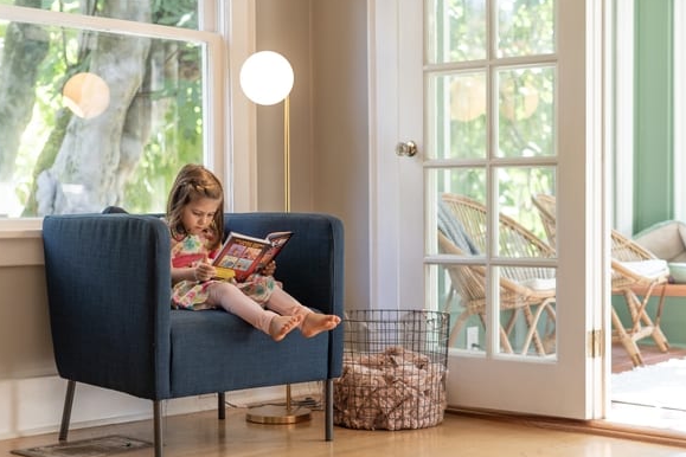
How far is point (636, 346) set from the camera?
5.75 meters

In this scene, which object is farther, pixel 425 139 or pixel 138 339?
pixel 425 139

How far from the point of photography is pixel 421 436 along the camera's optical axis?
362cm

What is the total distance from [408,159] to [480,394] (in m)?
0.92

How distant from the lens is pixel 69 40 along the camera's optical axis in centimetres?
386

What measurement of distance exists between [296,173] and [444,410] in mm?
1194

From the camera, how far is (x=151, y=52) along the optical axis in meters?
4.11

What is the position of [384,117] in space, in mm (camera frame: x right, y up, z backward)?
(160, 427, -4222)

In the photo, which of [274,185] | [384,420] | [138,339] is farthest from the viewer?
[274,185]

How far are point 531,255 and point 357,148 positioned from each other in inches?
37.1

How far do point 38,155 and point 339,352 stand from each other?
1251mm

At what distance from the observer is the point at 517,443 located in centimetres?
350

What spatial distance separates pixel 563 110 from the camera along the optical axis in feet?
12.4

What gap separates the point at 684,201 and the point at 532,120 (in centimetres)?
308

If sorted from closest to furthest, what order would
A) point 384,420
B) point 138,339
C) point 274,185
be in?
point 138,339 → point 384,420 → point 274,185

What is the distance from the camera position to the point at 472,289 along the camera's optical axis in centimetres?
399

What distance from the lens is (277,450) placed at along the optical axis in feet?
11.2

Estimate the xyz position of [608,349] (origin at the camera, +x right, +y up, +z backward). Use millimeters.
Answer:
(925, -423, -3798)

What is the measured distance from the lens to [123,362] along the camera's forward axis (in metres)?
3.24

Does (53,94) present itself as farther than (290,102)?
No

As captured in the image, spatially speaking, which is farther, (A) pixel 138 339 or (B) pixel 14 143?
(B) pixel 14 143

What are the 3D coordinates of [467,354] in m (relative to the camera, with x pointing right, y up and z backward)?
(0.45, -0.46, -3.99)

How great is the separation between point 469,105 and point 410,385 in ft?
3.44
